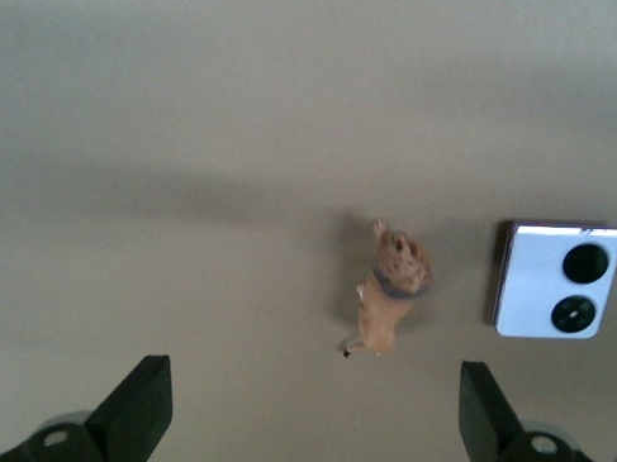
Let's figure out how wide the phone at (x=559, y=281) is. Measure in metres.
About 0.074 metres, judging by the image.

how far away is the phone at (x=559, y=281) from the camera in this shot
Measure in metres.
0.323 metres or so.

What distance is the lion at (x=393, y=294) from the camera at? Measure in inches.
Maybe 10.7 inches.

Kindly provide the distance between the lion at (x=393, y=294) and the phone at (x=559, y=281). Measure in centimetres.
My estimate is 12.5 centimetres.

